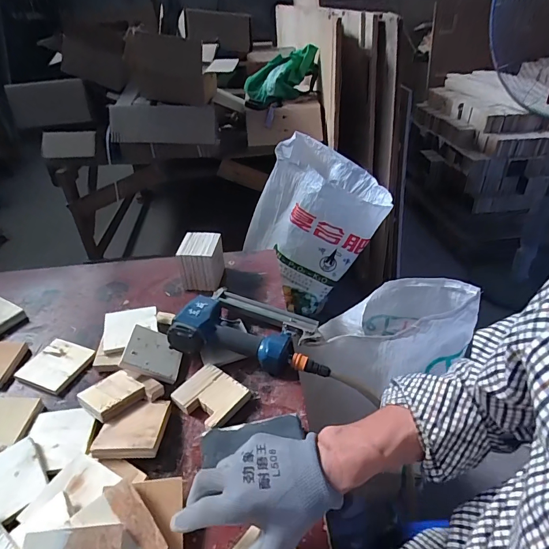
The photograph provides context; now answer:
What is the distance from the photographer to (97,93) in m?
1.284

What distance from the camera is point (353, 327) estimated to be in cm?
85.8

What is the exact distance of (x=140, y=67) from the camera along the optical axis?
126.0cm

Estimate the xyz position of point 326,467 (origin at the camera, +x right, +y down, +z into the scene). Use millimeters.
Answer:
(50, 186, 367)

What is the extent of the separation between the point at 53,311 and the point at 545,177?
2150 millimetres

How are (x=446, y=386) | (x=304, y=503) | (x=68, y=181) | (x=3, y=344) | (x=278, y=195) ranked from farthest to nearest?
(x=68, y=181)
(x=278, y=195)
(x=3, y=344)
(x=446, y=386)
(x=304, y=503)

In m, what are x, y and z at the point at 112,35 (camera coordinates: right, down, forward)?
(-0.524, -0.774, 1.233)

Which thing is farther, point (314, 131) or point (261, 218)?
point (314, 131)

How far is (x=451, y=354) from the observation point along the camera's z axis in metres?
0.747

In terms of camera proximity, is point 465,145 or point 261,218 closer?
point 261,218

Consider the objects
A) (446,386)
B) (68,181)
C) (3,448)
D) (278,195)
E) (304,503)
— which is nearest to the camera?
(304,503)

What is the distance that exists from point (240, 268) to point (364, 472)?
567mm

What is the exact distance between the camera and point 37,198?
6.989ft

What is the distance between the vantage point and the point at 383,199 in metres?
1.196

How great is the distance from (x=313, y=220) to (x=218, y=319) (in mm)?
602

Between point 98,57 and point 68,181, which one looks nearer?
point 98,57

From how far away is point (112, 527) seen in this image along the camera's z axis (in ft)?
1.285

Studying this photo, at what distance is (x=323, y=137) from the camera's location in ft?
4.944

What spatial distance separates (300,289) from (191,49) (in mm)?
843

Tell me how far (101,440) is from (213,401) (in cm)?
15.3

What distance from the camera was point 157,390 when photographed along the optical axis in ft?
1.875

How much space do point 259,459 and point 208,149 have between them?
50.57 inches

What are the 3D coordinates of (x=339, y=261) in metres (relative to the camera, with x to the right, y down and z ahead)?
(0.211, -0.042, 1.237)
